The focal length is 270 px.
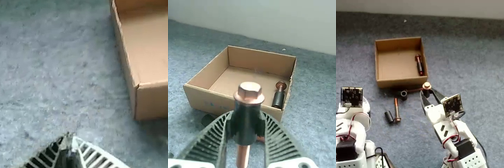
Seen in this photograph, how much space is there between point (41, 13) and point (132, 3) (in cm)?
11.5

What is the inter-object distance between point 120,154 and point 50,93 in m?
0.093

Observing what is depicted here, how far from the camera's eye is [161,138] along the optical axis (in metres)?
0.221

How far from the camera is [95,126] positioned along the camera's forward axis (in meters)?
0.238

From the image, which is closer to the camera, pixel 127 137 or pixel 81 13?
pixel 127 137

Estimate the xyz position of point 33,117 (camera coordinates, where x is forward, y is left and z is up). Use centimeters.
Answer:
(25.6, 4.8, -3.2)

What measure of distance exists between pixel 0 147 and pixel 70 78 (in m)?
0.094

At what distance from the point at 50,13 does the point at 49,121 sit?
0.155 m

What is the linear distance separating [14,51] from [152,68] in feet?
0.513

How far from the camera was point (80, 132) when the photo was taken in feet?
0.779

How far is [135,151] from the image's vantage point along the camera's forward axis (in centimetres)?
21.8

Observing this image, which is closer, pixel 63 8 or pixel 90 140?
pixel 90 140

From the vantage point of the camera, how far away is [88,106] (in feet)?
0.826

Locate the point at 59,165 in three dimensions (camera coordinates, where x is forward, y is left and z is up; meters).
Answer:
(0.114, 0.010, -0.035)

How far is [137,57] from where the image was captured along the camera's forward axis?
0.896 ft

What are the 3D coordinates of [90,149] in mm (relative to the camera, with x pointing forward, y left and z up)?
(115, -3, -28)

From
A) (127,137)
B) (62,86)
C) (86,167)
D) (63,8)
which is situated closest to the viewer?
(86,167)

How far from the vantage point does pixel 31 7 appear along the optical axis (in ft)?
1.172

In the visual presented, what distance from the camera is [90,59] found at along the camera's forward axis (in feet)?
0.941

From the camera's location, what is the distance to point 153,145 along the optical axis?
0.218 metres

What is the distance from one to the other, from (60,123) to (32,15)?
0.536ft

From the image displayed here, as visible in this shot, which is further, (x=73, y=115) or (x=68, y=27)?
(x=68, y=27)

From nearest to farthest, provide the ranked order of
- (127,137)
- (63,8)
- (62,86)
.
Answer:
1. (127,137)
2. (62,86)
3. (63,8)
